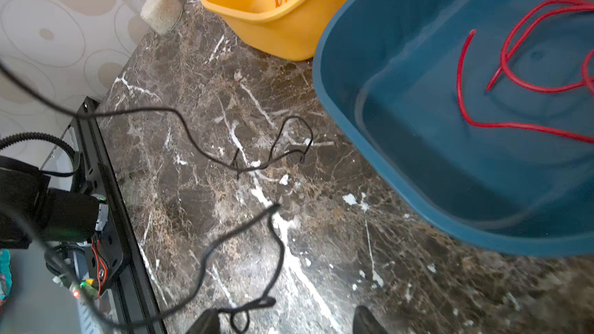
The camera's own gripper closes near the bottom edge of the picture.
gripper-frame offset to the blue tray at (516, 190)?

right by 135 millimeters, up by 26 millimeters, forward by 55 millimeters

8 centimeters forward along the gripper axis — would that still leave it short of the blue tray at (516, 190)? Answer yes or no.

no

